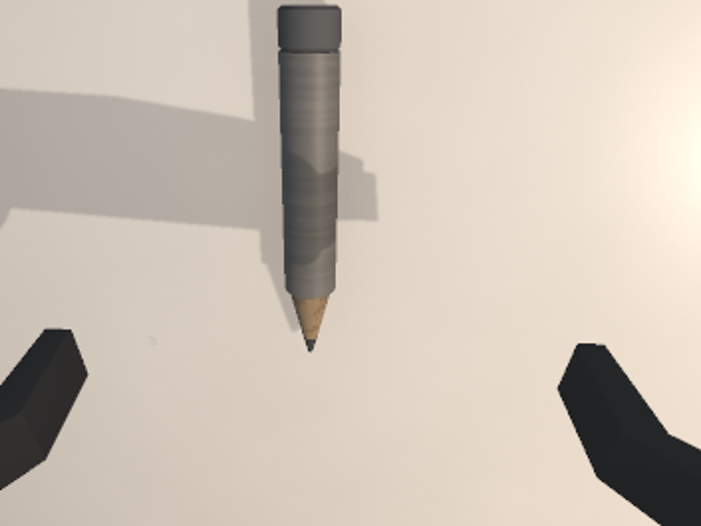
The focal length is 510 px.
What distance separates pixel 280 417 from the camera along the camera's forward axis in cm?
18.9

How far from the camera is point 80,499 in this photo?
220 millimetres

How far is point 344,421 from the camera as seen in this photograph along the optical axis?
7.37 inches

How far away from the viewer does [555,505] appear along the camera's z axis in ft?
0.651

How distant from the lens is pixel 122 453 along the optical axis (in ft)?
0.672

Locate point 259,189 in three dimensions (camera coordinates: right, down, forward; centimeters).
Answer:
(-2.8, -2.2, 14.8)

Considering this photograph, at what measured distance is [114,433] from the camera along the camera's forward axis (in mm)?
200

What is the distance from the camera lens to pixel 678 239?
14.7cm

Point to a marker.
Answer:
[310, 155]

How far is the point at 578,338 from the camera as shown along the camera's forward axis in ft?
0.538

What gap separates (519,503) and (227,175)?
0.162 metres

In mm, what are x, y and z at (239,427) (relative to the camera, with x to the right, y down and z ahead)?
(-43, 63, 193)
